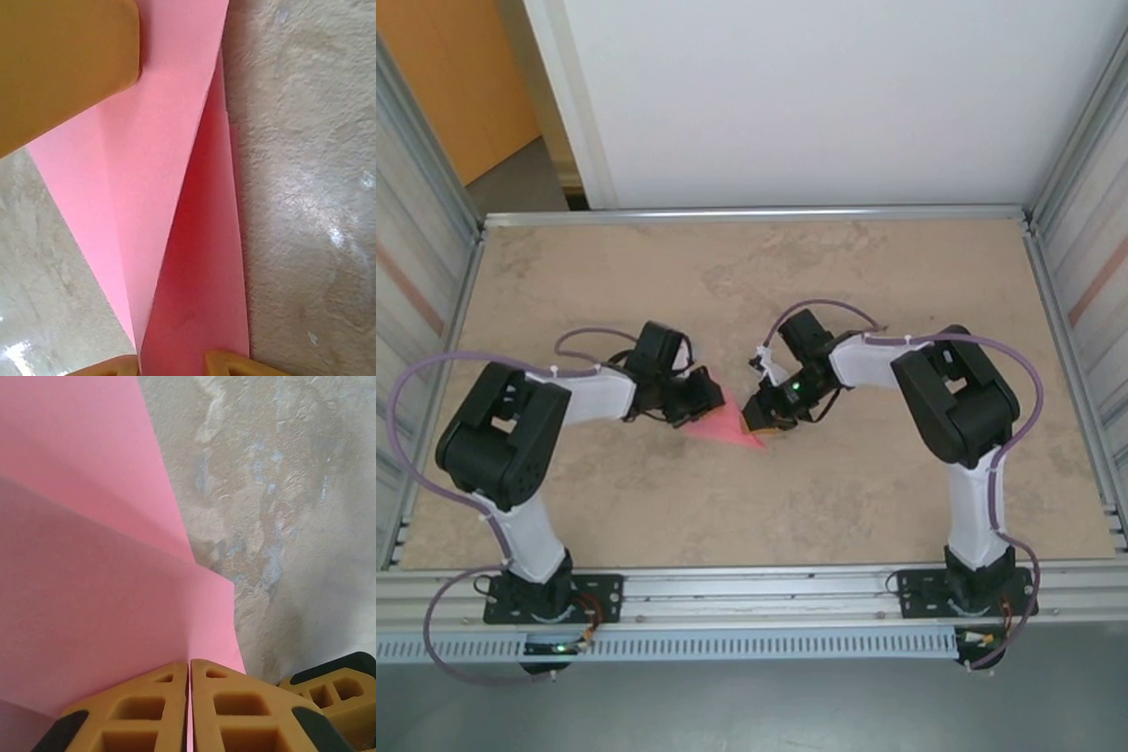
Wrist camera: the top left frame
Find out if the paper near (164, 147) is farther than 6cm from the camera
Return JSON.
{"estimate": true}
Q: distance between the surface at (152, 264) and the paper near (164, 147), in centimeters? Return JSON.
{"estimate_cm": 2.8}
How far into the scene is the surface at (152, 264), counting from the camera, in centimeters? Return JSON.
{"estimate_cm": 9.9}
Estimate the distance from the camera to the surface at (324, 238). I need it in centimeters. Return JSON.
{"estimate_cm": 6.7}
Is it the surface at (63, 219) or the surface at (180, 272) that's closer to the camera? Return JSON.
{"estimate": "surface at (180, 272)"}
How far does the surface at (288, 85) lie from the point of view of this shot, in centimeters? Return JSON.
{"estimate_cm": 6.7}
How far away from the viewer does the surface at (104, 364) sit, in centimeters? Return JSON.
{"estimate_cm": 8.2}
